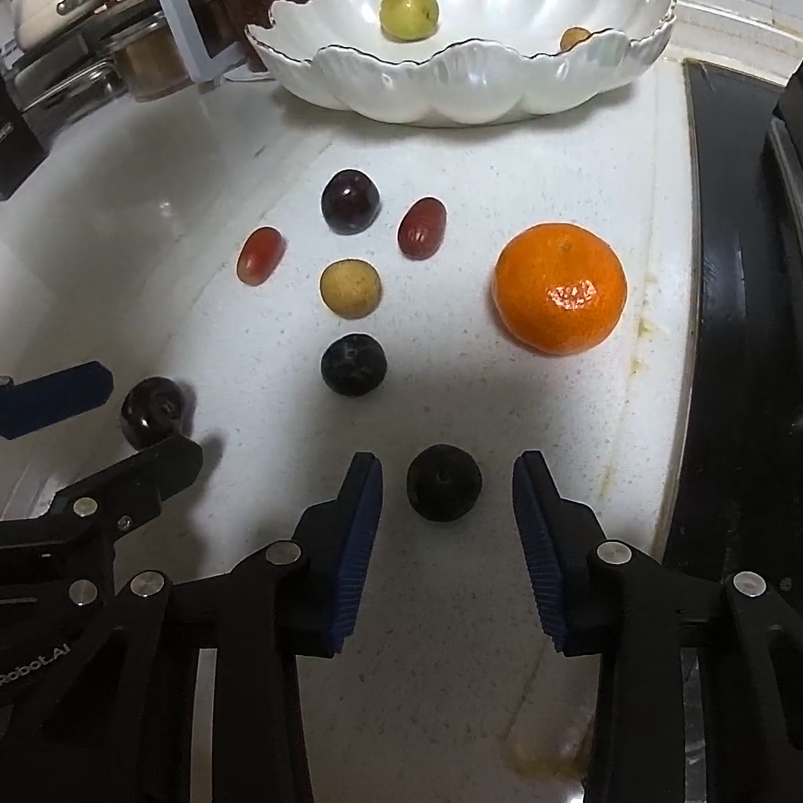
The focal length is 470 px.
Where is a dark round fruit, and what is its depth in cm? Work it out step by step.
Position in the image: (442, 479)
Edges: (407, 483), (481, 483)
Size in pixels = 481 - 407 = 74 px
Actual size: about 2.1 cm
Depth = focal length * actual size / size in pixels = 470 * 2.1 / 74 = 13.3 cm
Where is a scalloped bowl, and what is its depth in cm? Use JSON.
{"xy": [492, 64], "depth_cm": 17.4}
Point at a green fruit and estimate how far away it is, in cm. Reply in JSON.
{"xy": [408, 10], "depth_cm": 29.9}
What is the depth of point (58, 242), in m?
0.255
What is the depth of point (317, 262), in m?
0.199
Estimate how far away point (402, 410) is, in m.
0.154
